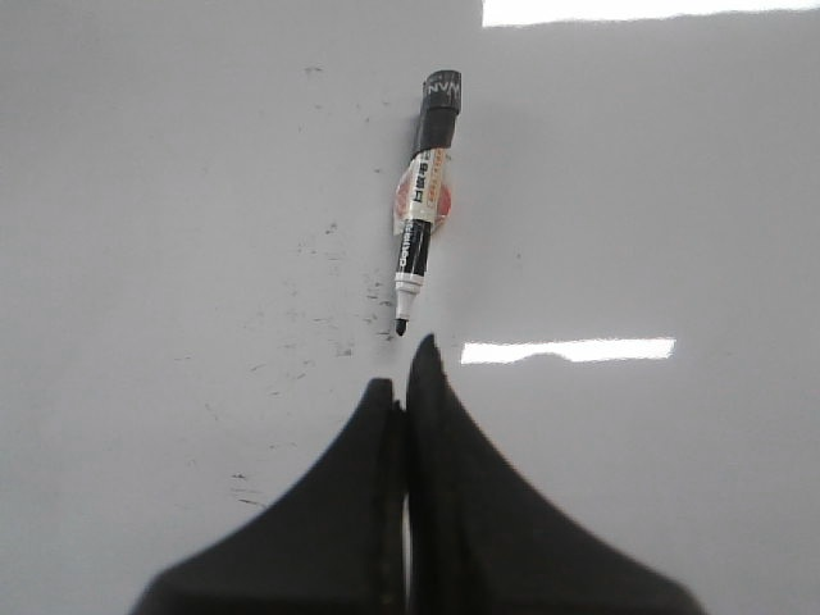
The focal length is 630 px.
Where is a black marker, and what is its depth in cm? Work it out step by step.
Pixel: (442, 86)
Edge pixels: (398, 332), (446, 71)
Size in the image = sqrt((446 - 398)**2 + (332 - 71)**2) = 265 px
True size ~ 13.8 cm
Distance from the camera = focal length * true size / size in the image = 630 * 13.8 / 265 = 32.8 cm
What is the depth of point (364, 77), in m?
0.36
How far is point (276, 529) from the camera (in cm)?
6.9
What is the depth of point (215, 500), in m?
0.32
